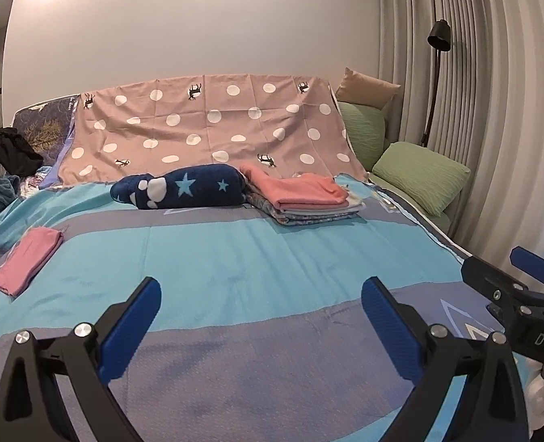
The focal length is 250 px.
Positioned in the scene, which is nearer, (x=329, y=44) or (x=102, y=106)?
(x=102, y=106)

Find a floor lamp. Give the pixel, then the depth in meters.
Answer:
(438, 36), 0.730 meters

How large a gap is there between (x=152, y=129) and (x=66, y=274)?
907 millimetres

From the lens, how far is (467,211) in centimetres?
101.8

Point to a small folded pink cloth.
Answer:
(28,261)

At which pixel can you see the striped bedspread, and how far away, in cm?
(260,275), 36.3 cm

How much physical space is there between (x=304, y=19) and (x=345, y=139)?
842 mm

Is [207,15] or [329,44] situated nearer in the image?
[207,15]

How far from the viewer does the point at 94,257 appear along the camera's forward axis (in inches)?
13.85

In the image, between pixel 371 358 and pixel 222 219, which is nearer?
pixel 371 358

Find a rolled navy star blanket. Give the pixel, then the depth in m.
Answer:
(183,188), 0.565 m

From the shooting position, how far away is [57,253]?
0.365 meters

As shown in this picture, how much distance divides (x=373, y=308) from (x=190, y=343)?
8.68 inches

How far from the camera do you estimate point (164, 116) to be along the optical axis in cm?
105.5

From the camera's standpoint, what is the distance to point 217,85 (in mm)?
1145

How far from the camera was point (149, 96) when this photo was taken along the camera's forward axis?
41.18 inches

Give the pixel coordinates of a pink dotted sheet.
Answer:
(211,129)

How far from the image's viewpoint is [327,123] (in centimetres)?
125.4

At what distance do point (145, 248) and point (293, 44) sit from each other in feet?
4.746

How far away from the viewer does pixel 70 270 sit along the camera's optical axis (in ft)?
1.026

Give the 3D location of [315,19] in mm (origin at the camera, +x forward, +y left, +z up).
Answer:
(1189, -300, 1283)

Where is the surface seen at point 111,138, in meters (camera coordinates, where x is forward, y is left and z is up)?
(0.954, 0.757, 0.383)
